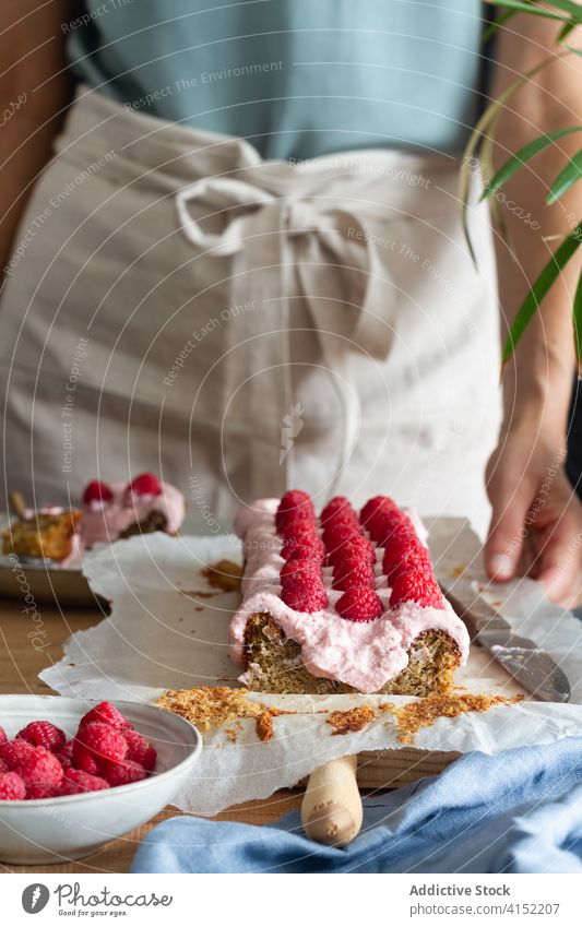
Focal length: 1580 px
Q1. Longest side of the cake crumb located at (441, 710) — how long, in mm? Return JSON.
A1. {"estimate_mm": 60}

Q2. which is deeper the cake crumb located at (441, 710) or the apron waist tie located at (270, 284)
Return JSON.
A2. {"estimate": "apron waist tie"}

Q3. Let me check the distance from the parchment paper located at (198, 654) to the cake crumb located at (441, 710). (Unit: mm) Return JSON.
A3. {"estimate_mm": 166}

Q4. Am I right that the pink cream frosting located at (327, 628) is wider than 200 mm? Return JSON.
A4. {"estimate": false}

